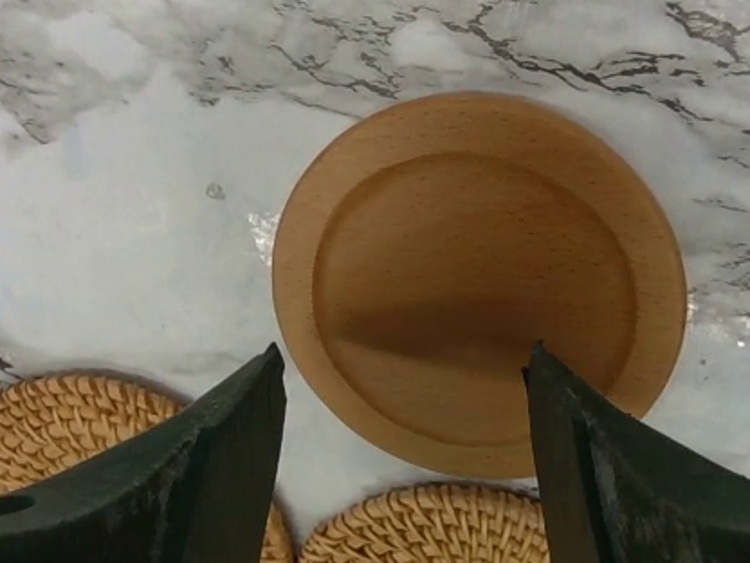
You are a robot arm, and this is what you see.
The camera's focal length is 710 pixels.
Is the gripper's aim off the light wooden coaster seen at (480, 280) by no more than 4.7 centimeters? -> Yes
